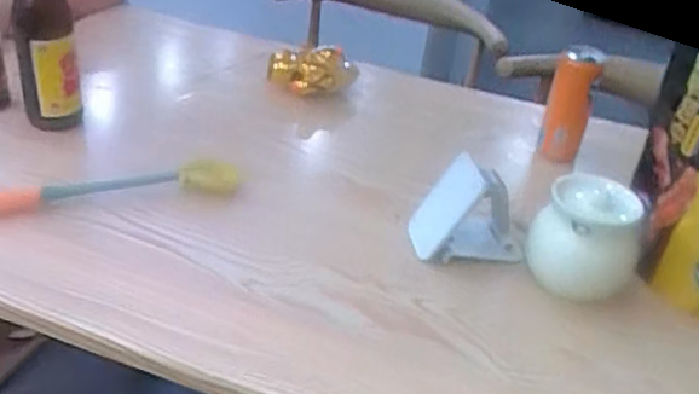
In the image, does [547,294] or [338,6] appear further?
[338,6]

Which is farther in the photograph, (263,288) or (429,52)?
(429,52)

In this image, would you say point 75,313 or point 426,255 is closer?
point 75,313

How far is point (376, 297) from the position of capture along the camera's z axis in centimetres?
68.3

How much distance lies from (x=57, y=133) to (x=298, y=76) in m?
0.331

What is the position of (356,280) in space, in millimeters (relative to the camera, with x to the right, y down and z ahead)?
(7, 83, 704)

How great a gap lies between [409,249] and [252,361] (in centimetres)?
21.5

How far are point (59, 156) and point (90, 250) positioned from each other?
0.872 feet

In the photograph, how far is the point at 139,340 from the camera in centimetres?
61.6

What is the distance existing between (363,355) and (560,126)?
453mm

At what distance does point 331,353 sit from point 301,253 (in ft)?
0.435

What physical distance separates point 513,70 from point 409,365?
0.764 m

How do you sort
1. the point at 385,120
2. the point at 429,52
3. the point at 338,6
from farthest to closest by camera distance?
the point at 429,52, the point at 338,6, the point at 385,120

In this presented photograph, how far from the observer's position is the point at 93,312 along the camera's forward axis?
2.096ft

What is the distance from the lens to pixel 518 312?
69.3cm

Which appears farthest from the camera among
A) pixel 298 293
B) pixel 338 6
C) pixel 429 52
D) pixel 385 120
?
pixel 429 52

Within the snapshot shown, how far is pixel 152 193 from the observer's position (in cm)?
78.9

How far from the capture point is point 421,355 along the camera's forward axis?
62.5 centimetres

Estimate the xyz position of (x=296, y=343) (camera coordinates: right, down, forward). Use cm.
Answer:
(-4.7, 13.0, 63.1)

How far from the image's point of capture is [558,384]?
0.620 m

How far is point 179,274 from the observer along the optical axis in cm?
69.8

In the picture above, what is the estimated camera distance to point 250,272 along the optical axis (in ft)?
2.263

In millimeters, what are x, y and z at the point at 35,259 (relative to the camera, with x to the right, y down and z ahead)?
(-305, 61, 692)
